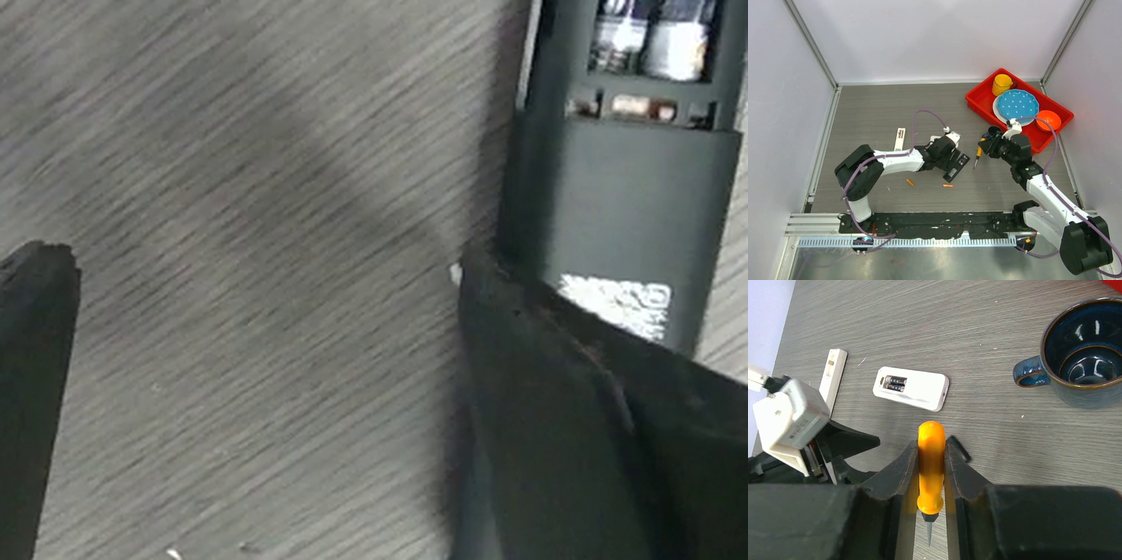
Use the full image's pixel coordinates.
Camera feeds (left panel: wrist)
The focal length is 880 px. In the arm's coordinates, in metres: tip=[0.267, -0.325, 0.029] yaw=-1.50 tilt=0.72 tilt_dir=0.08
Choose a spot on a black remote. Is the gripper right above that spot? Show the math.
Black remote: at (641, 135)
Going straight down, the gripper lands at: (266, 249)
Error right in the picture ≈ 0.063 m
Error up in the picture ≈ 0.024 m
Picture right, in the arm's axes = (cos(yaw), sin(yaw)) = (cos(-1.50), sin(-1.50)) = (0.071, -0.997)
Picture up, in the arm's axes = (-sin(yaw), cos(yaw)) = (0.997, 0.071)
Move = error right × picture right + error up × picture up = 0.063 × (0.071, -0.997) + 0.024 × (0.997, 0.071) = (0.028, -0.061) m
New position = tip + move = (0.267, -0.325) + (0.028, -0.061) = (0.295, -0.386) m
Length of the move = √(0.028² + (-0.061)²) = 0.067 m
Lined up (within 0.02 m)? 0.067 ≥ 0.02, so no
